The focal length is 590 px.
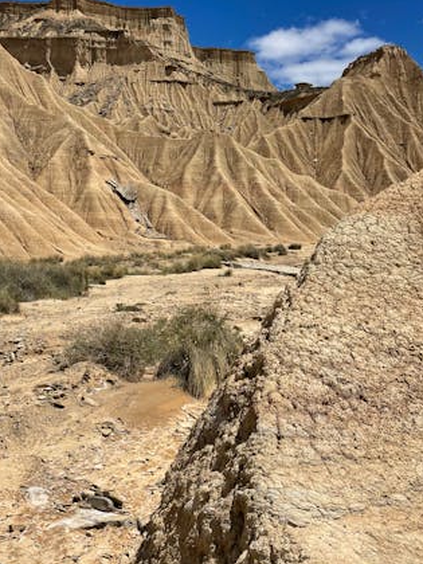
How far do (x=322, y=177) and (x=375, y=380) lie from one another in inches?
3123

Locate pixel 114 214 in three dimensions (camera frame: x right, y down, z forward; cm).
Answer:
(-819, -575, 4936)

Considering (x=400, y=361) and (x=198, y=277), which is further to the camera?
(x=198, y=277)

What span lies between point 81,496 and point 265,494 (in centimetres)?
294

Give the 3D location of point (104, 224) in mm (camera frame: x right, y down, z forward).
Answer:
(-8783, -4676, 47646)

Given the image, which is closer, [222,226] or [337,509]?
[337,509]

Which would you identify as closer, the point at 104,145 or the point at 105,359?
the point at 105,359

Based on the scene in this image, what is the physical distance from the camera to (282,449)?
127 inches

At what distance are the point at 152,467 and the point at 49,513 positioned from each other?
41.6 inches

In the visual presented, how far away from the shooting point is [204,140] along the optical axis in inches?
2655

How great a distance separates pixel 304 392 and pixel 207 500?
808 mm

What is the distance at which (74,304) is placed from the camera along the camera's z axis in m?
16.2

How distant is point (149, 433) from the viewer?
6.63 metres

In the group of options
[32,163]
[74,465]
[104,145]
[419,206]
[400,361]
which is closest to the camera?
[400,361]

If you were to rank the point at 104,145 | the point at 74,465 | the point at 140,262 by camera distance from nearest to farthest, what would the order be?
1. the point at 74,465
2. the point at 140,262
3. the point at 104,145

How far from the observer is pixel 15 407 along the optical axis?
7.50 meters

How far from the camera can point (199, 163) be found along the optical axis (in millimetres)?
65941

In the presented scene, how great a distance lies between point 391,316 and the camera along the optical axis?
3828 mm

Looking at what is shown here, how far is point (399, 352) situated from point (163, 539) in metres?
1.84

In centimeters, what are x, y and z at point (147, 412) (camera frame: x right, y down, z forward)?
(-77, 154, 714)

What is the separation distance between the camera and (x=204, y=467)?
3.74 metres

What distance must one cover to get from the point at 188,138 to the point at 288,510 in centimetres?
6920

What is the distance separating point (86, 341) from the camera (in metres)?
9.05
